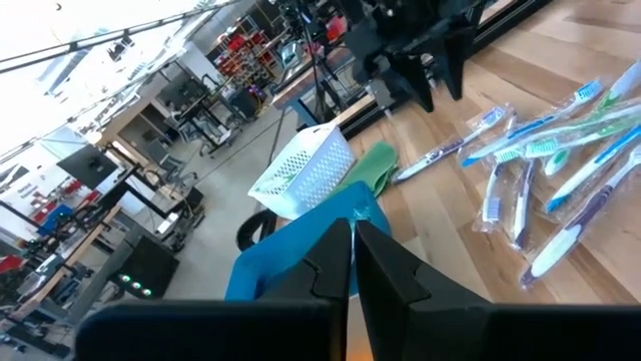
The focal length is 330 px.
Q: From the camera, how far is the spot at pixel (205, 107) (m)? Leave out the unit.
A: 5.9
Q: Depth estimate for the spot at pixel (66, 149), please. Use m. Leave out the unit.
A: 4.5
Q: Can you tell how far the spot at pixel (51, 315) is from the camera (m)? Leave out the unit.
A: 3.0
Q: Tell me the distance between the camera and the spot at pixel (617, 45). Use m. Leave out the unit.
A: 0.4
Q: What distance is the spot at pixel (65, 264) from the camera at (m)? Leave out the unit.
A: 2.9
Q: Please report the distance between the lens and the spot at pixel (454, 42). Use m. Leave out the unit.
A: 0.3
